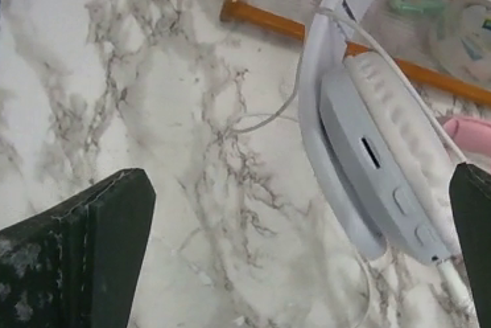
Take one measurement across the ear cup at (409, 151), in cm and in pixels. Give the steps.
Real size ≈ 1.8 cm
Opposite edges: (394, 160), (436, 136)
Size in the image = sqrt((436 - 394)^2 + (160 - 136)^2) = 48 px
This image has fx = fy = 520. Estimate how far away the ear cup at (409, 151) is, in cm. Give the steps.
Distance from the camera = focal length * real size / size in the image = 520 * 1.8 / 48 = 19.5 cm
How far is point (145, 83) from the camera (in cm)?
47.0
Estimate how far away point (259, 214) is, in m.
0.446
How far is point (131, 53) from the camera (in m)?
0.481
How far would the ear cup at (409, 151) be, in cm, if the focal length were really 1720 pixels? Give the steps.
Distance from the camera = focal length * real size / size in the image = 1720 * 1.8 / 48 = 64.5 cm
